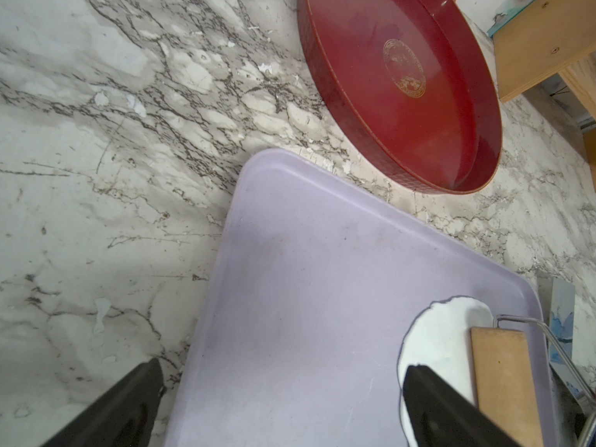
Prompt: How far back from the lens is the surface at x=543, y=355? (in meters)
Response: 0.322 m

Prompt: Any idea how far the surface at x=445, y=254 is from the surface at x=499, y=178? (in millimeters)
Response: 190 mm

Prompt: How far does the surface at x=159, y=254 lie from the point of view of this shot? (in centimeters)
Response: 14.2 cm

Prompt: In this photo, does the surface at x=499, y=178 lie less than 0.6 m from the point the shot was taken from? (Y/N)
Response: Y

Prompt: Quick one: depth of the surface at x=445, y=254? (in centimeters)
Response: 27.2 cm

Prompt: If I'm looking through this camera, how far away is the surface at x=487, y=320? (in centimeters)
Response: 28.2 cm

